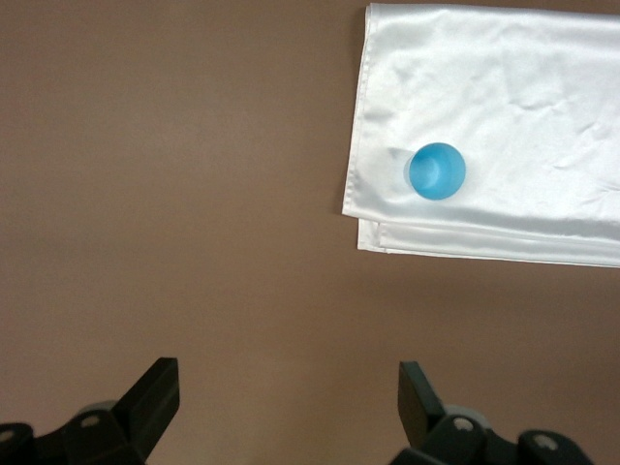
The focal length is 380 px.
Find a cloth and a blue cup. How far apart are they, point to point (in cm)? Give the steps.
Cloth: at (511, 86), depth ≈ 54.7 cm
Blue cup: at (438, 165), depth ≈ 50.0 cm
Difference in the image plane ≈ 17.6 cm
Depth difference = 54.7 - 50.0 = 4.7 cm
Straight-line distance = √(difference in the image plane² + depth difference²) = √(17.6² + 4.7²) = 18.2 cm
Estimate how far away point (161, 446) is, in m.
0.662
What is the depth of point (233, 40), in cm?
55.6
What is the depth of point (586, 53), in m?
0.535
